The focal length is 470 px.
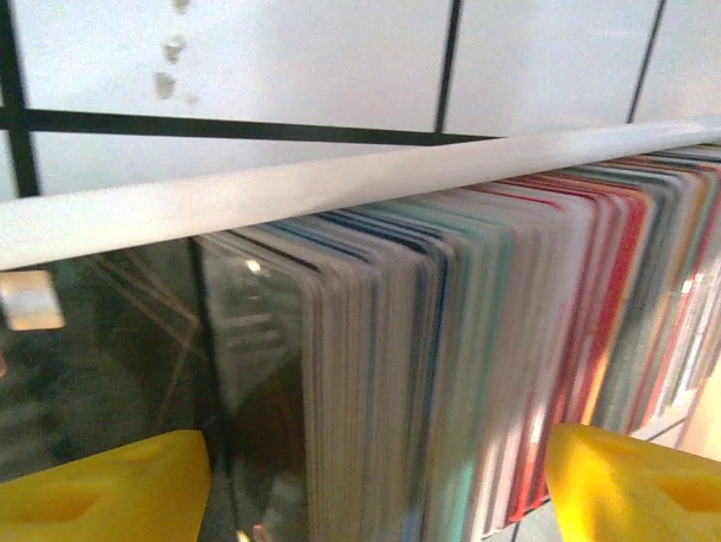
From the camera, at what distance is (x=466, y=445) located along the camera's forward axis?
0.311 ft

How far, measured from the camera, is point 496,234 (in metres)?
0.079

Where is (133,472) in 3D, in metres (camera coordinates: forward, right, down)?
(0.072, -0.036, 0.032)

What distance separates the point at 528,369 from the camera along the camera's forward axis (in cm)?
9.8

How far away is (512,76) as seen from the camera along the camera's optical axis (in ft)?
0.472

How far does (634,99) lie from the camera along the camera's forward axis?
0.182 metres

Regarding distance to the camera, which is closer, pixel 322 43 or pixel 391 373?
pixel 391 373

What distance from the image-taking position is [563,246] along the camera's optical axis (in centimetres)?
8.9

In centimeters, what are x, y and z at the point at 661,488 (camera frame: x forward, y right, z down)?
(6.7, 4.4, 3.2)

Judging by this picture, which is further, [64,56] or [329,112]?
[329,112]

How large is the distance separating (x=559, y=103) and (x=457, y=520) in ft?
0.444

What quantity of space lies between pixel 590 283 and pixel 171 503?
92 mm

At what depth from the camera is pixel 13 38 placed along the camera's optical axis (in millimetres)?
80

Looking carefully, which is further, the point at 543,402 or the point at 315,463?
the point at 543,402

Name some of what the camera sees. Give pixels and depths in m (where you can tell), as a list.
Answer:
- credit cards (483, 346): 0.087 m
- clear tray (340, 184)

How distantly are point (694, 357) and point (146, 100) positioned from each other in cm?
17.5

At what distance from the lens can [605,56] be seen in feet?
0.539

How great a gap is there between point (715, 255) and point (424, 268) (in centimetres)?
10.9
